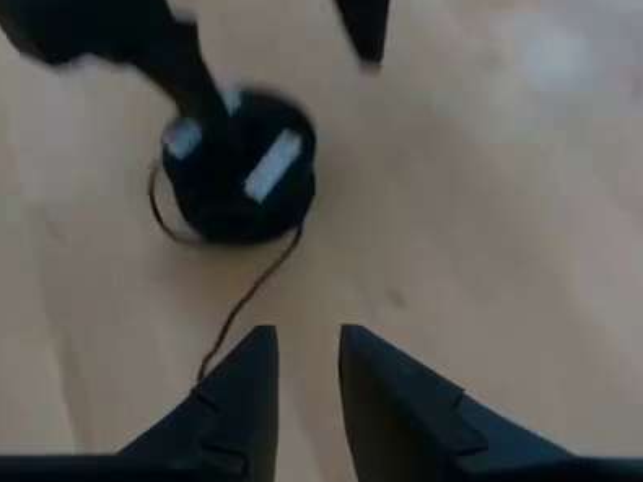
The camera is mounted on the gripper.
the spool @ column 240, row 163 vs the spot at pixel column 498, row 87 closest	spool @ column 240, row 163
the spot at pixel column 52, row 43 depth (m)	0.15
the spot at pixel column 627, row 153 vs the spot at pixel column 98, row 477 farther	spot at pixel column 627, row 153
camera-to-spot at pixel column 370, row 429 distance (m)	0.08
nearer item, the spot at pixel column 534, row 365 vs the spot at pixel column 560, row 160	spot at pixel column 534, row 365
